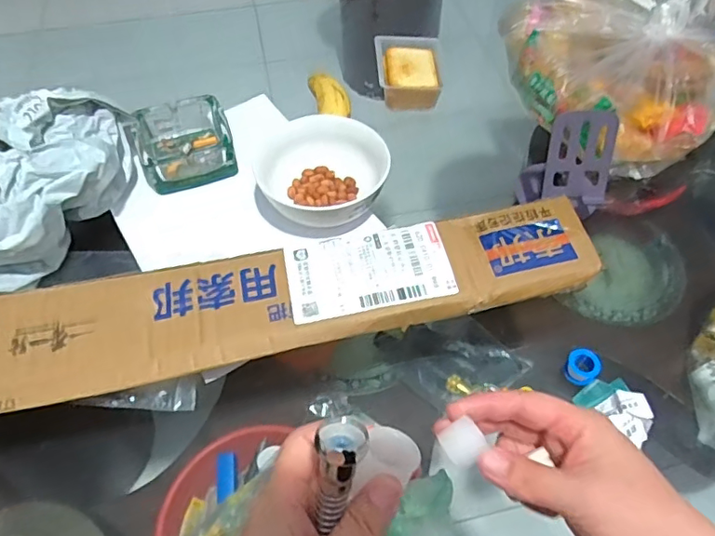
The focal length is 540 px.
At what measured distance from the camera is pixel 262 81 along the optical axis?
138.5 centimetres

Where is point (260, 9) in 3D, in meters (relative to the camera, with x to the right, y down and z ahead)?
(-0.273, -0.730, 1.540)

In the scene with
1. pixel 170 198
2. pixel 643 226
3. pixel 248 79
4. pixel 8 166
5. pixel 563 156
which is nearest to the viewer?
pixel 8 166

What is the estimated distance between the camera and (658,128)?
51.9 cm

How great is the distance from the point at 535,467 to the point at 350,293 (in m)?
0.192

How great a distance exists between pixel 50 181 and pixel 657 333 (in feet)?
2.135

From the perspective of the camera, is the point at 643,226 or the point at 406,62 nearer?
the point at 406,62

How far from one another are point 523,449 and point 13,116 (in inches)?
18.89

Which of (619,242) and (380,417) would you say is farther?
(619,242)

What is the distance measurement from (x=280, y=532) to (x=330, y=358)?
0.382 meters

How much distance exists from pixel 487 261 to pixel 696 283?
39.3cm

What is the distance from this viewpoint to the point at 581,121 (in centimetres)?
47.0

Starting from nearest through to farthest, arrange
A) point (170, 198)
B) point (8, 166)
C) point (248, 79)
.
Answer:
1. point (8, 166)
2. point (170, 198)
3. point (248, 79)

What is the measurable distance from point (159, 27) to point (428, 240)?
50.96 inches

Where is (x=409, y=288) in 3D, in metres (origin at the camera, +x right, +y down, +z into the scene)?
(0.041, 0.016, 0.420)

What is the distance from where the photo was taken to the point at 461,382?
595 millimetres

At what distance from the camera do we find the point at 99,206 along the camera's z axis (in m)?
0.515

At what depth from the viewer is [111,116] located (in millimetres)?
498

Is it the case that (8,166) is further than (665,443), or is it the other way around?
(665,443)

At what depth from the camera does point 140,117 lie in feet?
1.843

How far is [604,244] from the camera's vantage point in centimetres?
75.7

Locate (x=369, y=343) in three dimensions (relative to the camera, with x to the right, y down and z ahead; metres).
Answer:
(0.014, 0.088, 0.628)

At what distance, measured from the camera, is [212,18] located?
1.495 metres
